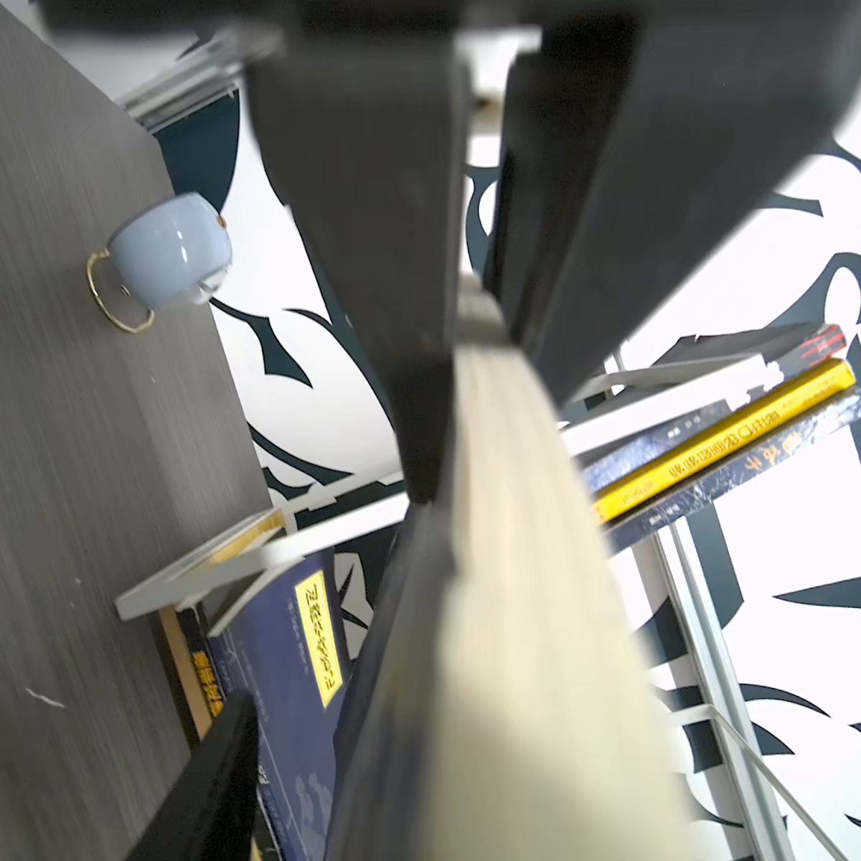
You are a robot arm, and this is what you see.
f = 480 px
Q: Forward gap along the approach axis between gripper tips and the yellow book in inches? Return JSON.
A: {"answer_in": 6.6}
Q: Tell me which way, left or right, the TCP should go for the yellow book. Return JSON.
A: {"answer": "right"}
